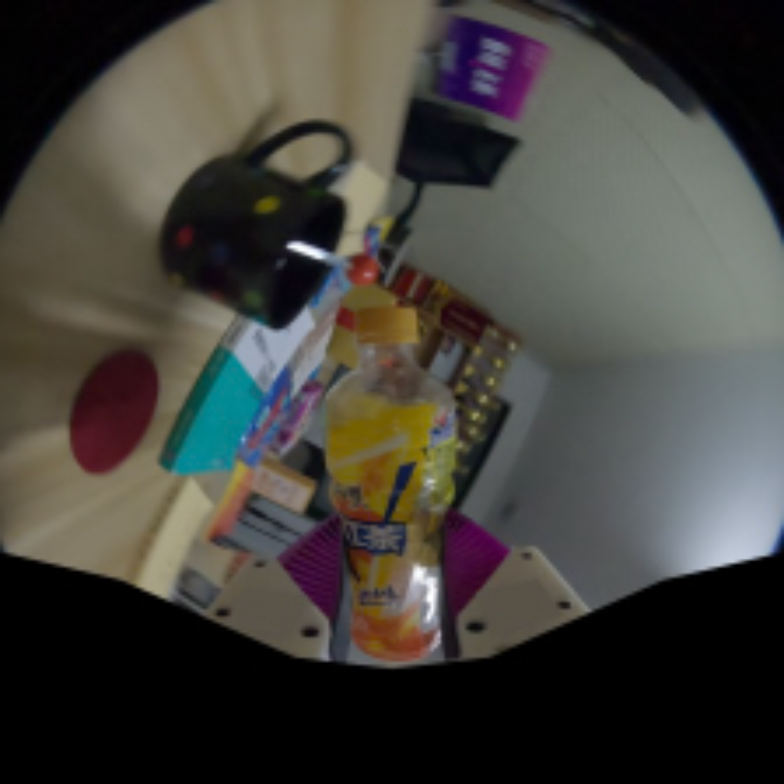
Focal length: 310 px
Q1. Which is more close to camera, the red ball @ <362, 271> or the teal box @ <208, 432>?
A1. The red ball.

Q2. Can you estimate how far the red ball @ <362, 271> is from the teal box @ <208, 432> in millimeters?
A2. 219 mm.

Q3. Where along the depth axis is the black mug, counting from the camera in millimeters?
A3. 108 mm.

